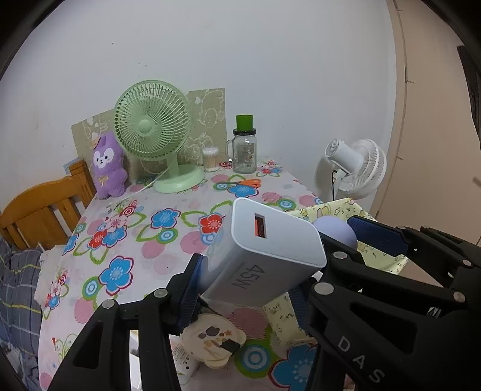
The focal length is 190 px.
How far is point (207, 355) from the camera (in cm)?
15.7
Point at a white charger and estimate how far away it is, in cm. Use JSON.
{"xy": [263, 251], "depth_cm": 6.3}
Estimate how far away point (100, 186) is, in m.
0.477
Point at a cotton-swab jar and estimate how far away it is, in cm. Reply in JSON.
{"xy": [209, 152], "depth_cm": 58.5}
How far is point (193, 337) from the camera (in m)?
0.178
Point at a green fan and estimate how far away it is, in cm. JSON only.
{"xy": [152, 115], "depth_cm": 34.5}
